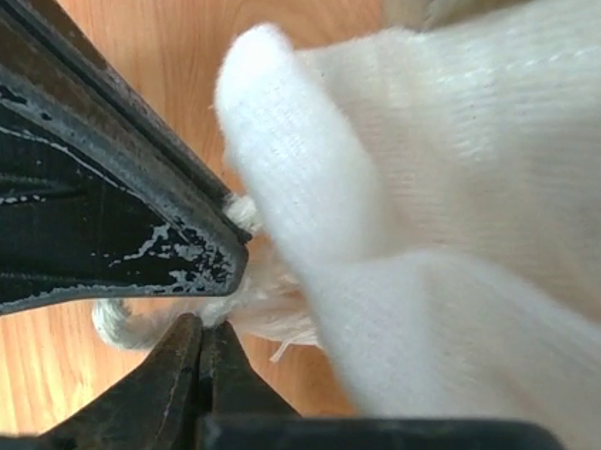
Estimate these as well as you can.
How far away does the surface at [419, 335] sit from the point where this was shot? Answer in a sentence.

The camera sees the surface at [419, 335] at a depth of 7.3 cm.

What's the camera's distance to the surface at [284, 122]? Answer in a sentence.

From the viewpoint of this photo, the surface at [284, 122] is 8.7 cm away.

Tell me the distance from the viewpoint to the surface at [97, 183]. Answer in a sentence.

By my estimate, the surface at [97, 183] is 8.7 cm from the camera.

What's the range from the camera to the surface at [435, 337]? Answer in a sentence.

The z-distance from the camera to the surface at [435, 337] is 7.2 cm.

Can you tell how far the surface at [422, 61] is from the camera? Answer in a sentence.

Seen from the camera, the surface at [422, 61] lies at a depth of 7.9 cm.

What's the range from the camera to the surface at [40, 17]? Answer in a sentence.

The distance from the camera to the surface at [40, 17] is 8.2 cm.

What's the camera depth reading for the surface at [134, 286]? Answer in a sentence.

The surface at [134, 286] has a depth from the camera of 10.3 cm.

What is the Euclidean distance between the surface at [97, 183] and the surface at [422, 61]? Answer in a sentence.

Between the surface at [97, 183] and the surface at [422, 61], the distance is 4.8 cm.

